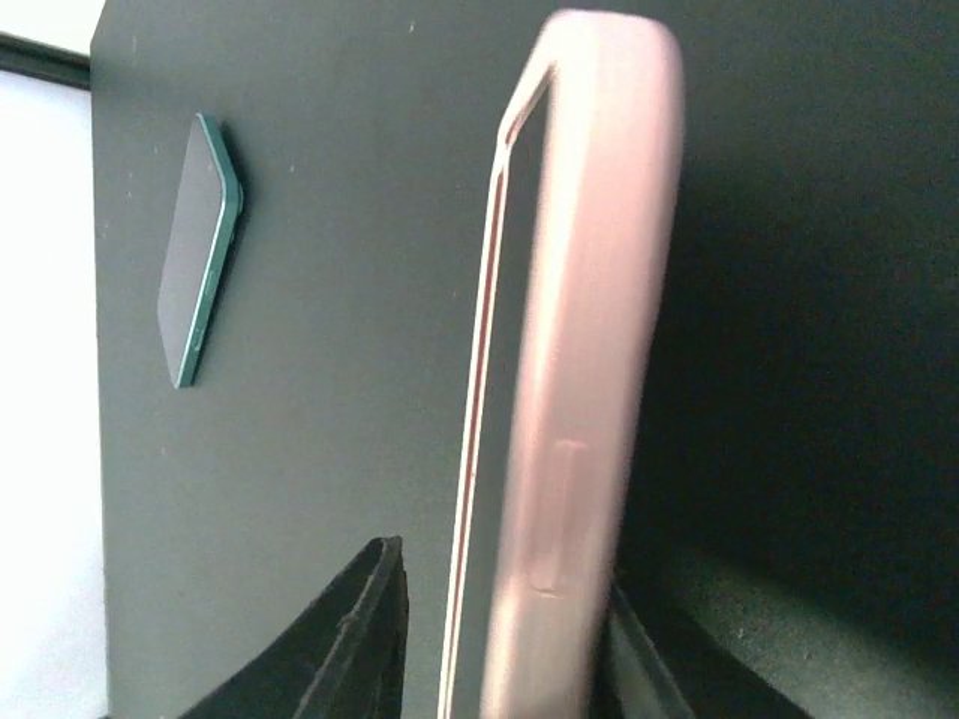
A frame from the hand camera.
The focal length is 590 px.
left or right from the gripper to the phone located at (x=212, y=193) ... Left.
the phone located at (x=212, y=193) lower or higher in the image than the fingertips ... Higher.
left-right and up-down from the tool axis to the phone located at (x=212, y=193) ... Left 5.1 in, up 0.9 in.
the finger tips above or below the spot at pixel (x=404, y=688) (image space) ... Above.
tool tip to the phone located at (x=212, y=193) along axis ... 8.2 in.
